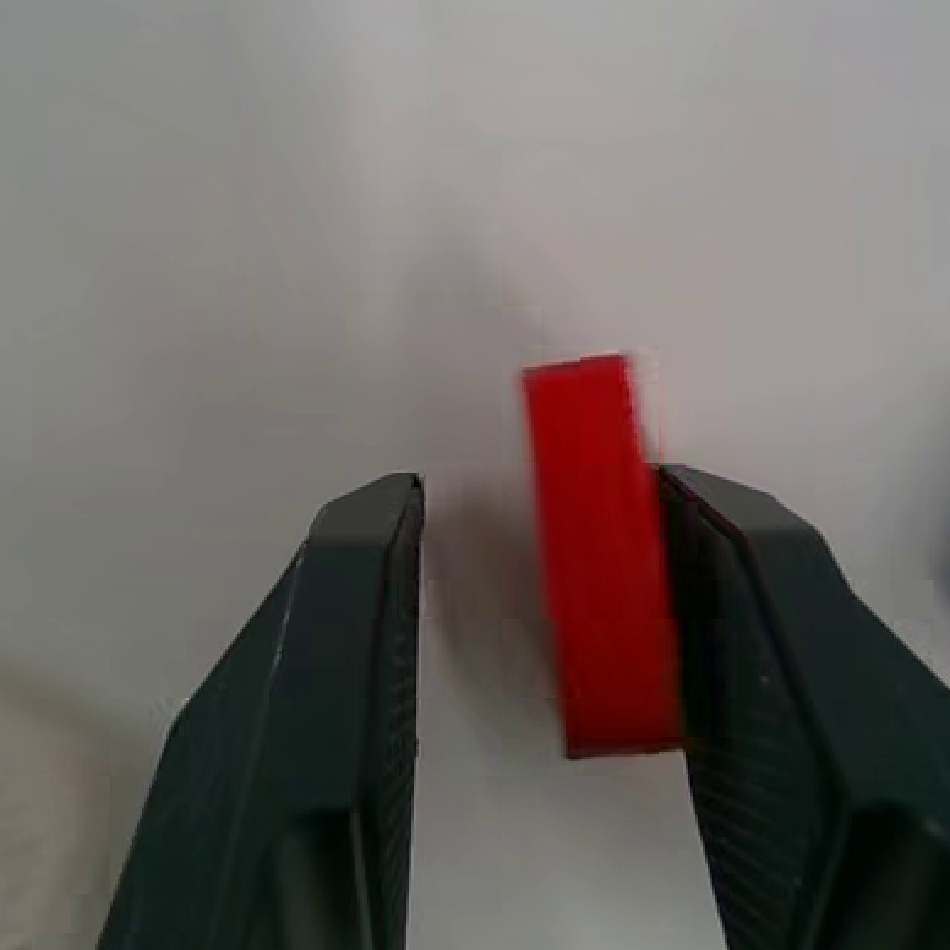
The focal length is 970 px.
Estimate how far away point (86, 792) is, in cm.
9.9
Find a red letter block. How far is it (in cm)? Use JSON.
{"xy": [601, 549], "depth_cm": 8.5}
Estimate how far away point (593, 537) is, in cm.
8.5
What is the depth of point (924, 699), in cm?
6.4
